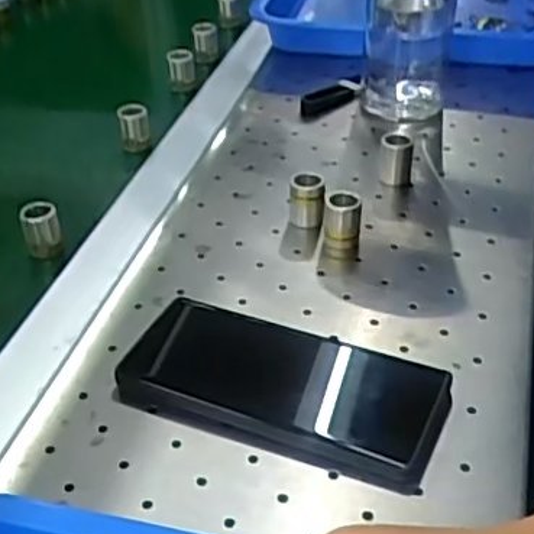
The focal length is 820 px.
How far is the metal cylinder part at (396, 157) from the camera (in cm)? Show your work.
Edge pixels: (397, 132), (396, 189)
Physical size ≈ 4.0 cm
Apparent size = √((397 − 396)² + (189 − 132)²) = 57 px
Distance from the camera = focal length × physical size / apparent size = 820 × 4.0 / 57 = 57.5 cm
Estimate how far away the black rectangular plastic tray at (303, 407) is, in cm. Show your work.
Edge pixels: (134, 344), (438, 437)
Physical size ≈ 16.5 cm
Apparent size = √((438 − 134)² + (437 − 344)²) = 318 px
Distance from the camera = focal length × physical size / apparent size = 820 × 16.5 / 318 = 42.5 cm
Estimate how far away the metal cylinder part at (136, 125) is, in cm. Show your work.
Edge pixels: (130, 103), (139, 153)
Physical size ≈ 4.1 cm
Apparent size = √((139 − 130)² + (153 − 103)²) = 51 px
Distance from the camera = focal length × physical size / apparent size = 820 × 4.1 / 51 = 65.9 cm
